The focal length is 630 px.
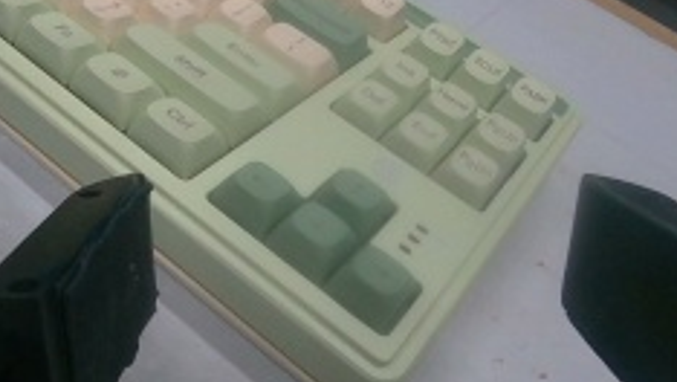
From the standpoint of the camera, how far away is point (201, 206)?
0.526 ft

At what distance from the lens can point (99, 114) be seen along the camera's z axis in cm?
17.2

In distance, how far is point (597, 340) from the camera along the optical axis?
0.307 ft

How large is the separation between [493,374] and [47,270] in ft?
0.468

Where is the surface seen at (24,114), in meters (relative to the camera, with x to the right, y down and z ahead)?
(-0.087, -0.021, 0.171)

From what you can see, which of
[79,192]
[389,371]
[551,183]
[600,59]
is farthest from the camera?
[600,59]

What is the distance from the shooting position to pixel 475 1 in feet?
1.173

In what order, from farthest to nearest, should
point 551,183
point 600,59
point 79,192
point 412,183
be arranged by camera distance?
point 600,59
point 551,183
point 412,183
point 79,192

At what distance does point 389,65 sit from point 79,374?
162 mm

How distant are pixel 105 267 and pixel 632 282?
0.230 ft

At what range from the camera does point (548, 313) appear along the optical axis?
0.206 metres

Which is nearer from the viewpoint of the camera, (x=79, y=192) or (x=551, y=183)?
(x=79, y=192)

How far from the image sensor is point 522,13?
0.369 m

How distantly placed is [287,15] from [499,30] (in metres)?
0.164

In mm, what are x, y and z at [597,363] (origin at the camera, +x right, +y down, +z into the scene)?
(80, 53, 198)

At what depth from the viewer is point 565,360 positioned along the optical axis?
19.4cm

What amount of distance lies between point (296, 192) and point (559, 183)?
0.452 feet

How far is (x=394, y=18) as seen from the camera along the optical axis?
233mm

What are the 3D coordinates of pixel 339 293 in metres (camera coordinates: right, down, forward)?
(0.000, 0.025, 0.152)

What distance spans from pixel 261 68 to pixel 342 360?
9.5 cm

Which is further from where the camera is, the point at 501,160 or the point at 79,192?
the point at 501,160

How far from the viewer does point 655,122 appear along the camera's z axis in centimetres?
32.7
